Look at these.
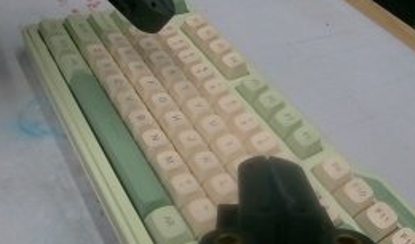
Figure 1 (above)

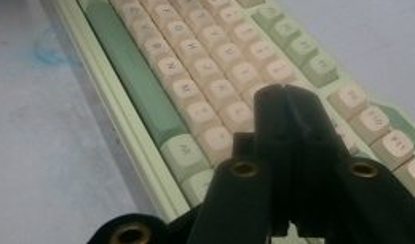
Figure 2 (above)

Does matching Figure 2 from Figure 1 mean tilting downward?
yes

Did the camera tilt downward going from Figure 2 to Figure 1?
no

